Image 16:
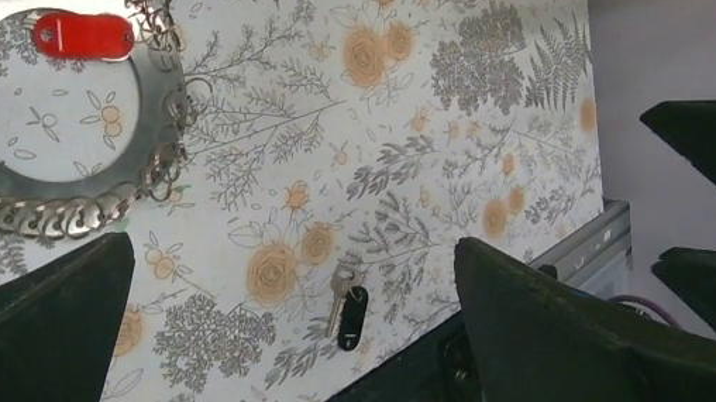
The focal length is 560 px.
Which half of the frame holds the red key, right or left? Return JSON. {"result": "left"}
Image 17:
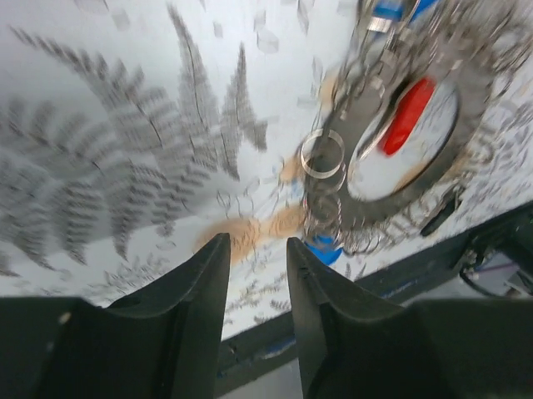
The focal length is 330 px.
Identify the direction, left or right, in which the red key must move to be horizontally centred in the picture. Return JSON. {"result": "left"}
